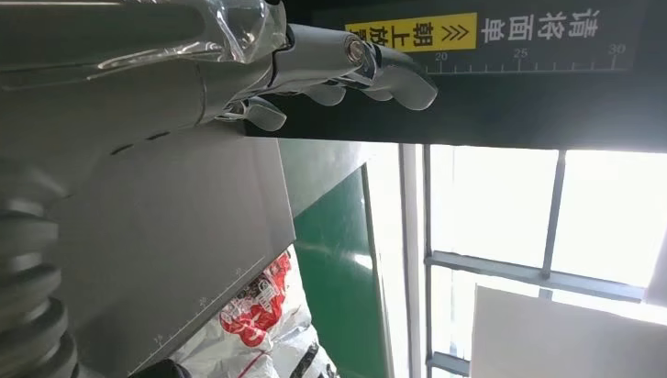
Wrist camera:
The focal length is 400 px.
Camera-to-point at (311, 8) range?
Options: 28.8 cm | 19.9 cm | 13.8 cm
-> 28.8 cm
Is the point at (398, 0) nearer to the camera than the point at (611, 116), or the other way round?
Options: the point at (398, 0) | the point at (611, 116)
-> the point at (611, 116)
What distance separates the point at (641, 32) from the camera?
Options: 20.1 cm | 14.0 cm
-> 20.1 cm
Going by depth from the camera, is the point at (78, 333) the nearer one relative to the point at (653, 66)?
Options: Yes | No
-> No
